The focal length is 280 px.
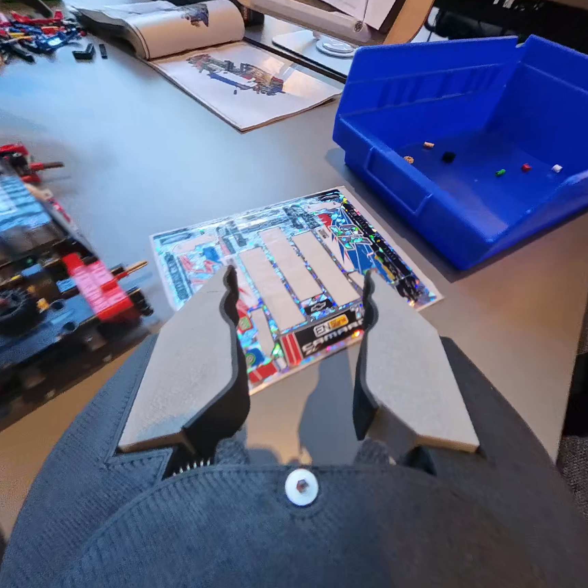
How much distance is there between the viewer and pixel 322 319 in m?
0.207

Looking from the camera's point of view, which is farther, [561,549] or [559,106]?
[559,106]

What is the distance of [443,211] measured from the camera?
0.722 feet

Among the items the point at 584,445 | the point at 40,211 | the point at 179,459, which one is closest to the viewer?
the point at 179,459

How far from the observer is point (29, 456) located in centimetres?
14.8

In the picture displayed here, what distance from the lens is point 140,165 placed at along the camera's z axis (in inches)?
11.63

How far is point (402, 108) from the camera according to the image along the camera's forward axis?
0.317 m

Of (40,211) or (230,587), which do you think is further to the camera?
(40,211)

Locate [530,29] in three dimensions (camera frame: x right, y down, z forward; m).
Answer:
(0.988, -1.101, 1.142)

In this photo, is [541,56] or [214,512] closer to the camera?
[214,512]

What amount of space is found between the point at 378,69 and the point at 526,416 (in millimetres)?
325

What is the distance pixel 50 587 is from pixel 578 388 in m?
0.426

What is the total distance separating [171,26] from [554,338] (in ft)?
2.052

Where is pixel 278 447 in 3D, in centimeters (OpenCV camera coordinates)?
(-0.8, 8.9, 15.8)

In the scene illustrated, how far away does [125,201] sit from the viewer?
262mm

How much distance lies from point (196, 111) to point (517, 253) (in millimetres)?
415

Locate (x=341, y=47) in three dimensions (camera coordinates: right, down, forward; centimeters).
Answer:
(9.0, -46.6, 52.7)

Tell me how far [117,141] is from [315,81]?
0.311 meters

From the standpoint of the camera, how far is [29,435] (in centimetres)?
15.3

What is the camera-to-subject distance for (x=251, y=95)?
1.323 ft

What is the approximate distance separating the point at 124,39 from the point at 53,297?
56.6cm

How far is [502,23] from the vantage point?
46.95 inches

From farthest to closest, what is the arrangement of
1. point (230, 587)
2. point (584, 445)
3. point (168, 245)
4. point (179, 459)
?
point (584, 445) > point (168, 245) > point (179, 459) > point (230, 587)
